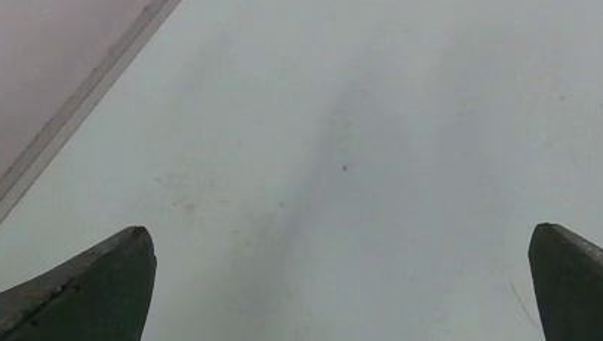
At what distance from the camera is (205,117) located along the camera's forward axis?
1.100ft

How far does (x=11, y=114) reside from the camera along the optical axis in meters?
0.37

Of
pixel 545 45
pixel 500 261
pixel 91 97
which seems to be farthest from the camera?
pixel 91 97

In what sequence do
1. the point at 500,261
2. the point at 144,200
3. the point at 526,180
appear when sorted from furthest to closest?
the point at 144,200 → the point at 526,180 → the point at 500,261

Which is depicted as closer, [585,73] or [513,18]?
[585,73]

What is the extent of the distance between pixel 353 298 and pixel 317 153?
0.261 ft

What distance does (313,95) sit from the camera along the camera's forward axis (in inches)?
13.19

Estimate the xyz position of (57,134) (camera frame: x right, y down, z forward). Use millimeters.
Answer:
(-132, -20, 358)

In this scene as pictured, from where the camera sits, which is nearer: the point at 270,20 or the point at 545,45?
the point at 545,45

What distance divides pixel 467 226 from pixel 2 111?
0.26m

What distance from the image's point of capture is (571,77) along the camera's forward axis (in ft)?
1.04

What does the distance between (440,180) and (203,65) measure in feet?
0.50

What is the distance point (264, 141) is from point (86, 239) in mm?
94

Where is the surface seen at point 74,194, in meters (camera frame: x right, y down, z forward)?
(-0.108, 0.012, 0.314)

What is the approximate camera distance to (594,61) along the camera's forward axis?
323mm

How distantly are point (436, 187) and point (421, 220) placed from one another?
0.02 m

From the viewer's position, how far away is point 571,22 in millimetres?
343

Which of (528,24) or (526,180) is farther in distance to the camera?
(528,24)

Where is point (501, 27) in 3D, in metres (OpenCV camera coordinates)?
(0.112, -0.080, 0.348)

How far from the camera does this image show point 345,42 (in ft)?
1.17

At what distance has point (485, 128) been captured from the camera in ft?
1.00

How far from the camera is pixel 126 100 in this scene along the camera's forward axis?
352mm

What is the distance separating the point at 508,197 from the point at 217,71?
17.2 cm
